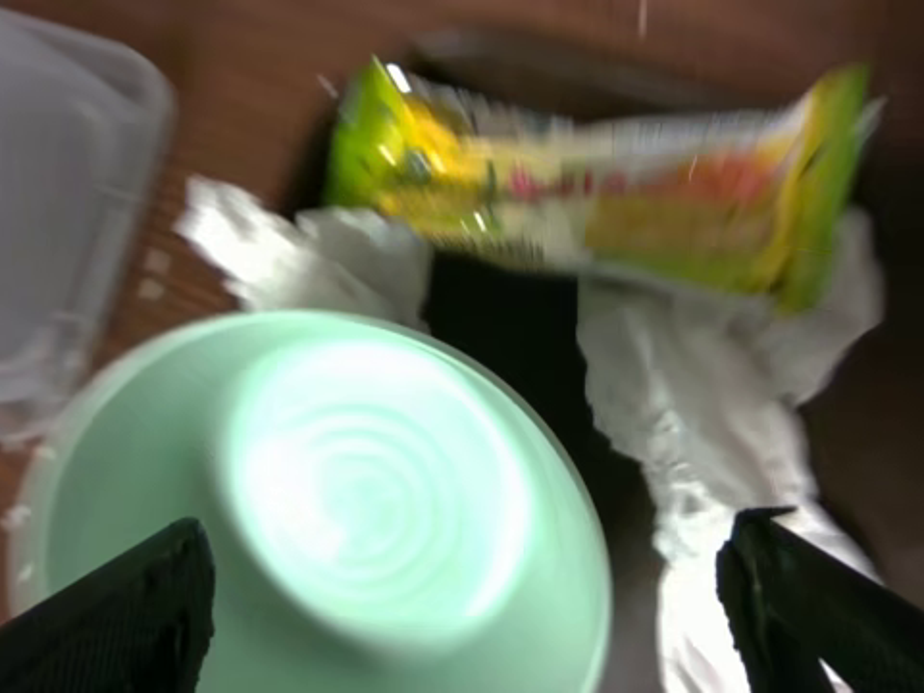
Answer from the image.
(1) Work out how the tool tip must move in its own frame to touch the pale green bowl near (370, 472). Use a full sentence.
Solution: Go 2.3 cm to the left, 3.0 cm down and 6.7 cm forward.
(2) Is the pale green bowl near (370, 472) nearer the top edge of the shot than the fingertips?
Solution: Yes.
